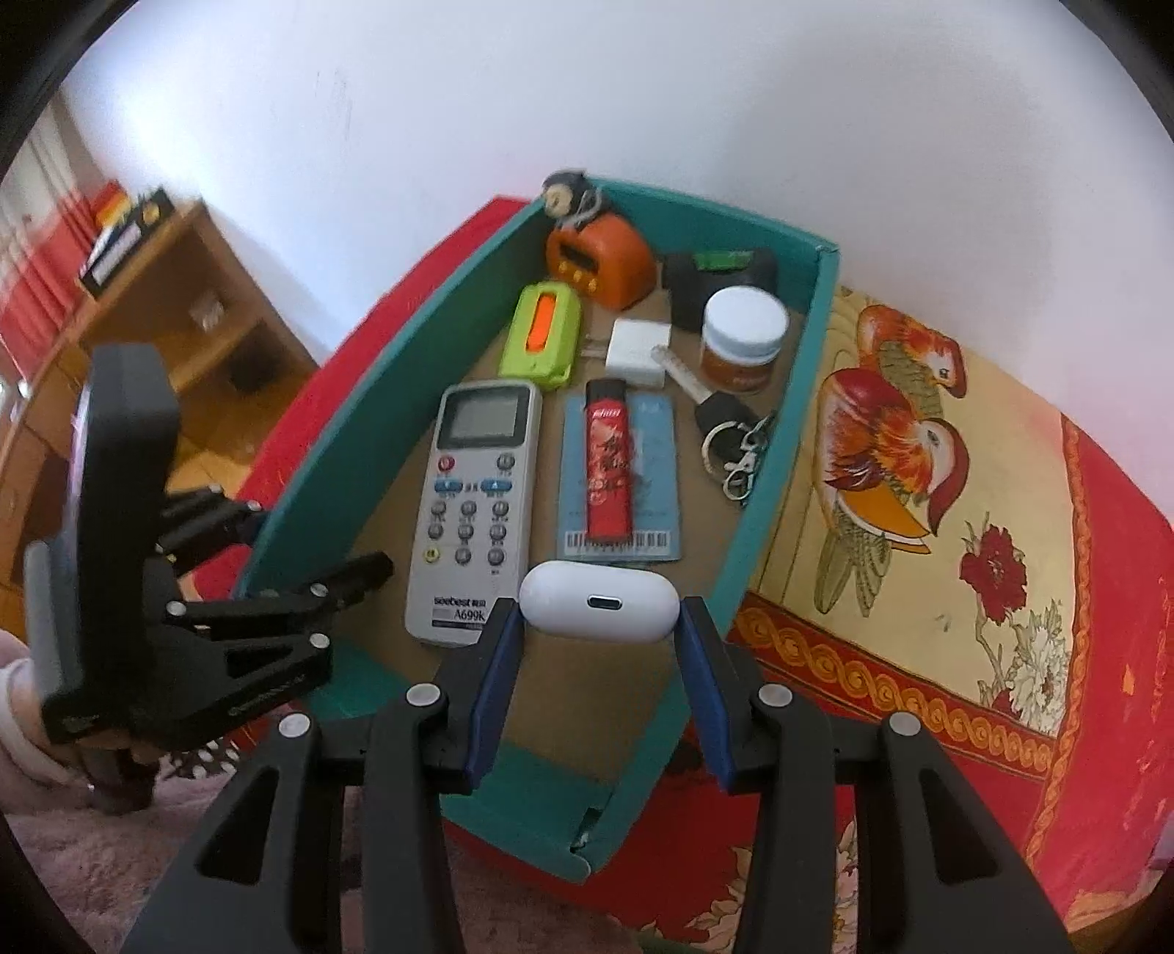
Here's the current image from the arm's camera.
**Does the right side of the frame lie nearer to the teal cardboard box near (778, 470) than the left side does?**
yes

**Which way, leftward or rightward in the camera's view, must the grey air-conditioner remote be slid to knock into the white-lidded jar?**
rightward

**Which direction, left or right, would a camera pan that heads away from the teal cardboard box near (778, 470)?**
left

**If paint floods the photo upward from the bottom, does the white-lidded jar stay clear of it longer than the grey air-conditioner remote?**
yes

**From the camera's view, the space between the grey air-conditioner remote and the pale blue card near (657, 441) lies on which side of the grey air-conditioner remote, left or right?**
right

